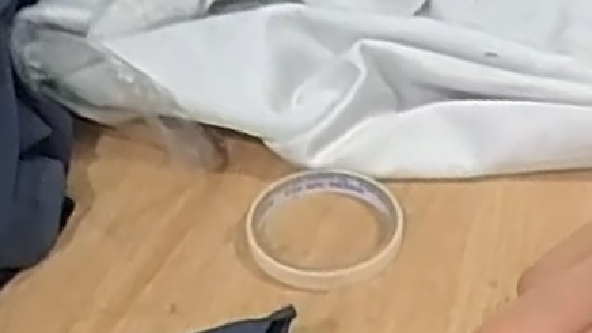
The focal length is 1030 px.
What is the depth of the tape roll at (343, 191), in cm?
59.2
